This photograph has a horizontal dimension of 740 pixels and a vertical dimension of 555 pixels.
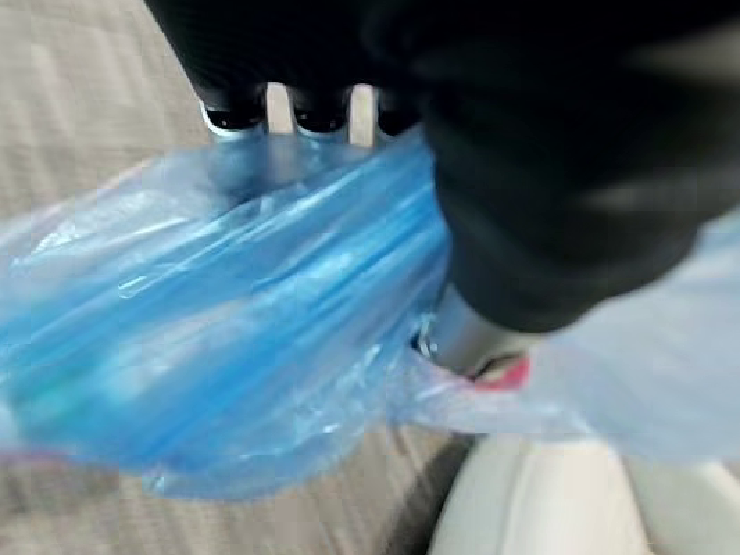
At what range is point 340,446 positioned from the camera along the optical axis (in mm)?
129

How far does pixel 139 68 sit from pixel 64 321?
0.831 metres

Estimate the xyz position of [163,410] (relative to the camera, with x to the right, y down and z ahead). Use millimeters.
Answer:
(-47, 30, 103)

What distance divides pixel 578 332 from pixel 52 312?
18.1cm

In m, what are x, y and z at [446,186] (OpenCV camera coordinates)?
(0.012, -0.014, 0.067)

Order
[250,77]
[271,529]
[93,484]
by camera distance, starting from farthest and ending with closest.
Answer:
[271,529]
[93,484]
[250,77]

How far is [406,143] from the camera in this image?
11.7 centimetres

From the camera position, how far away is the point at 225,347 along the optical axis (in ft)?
0.347

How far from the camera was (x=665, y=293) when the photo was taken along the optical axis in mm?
182

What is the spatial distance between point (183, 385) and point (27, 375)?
0.094 feet

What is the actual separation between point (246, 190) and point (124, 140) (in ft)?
2.373

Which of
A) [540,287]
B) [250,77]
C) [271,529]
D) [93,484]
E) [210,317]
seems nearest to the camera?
[540,287]

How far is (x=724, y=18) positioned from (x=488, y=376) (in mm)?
91

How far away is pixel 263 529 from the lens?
691 millimetres

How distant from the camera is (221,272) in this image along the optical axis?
0.108 meters

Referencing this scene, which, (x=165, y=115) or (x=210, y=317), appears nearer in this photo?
(x=210, y=317)

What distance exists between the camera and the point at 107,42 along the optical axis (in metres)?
0.738

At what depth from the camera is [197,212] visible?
0.112m

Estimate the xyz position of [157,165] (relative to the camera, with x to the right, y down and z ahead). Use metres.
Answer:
(-0.061, -0.032, 0.130)

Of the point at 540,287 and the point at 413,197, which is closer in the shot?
the point at 540,287

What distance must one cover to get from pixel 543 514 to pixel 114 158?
0.860 m

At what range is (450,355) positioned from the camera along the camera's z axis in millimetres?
108

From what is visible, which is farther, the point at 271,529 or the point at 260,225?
the point at 271,529
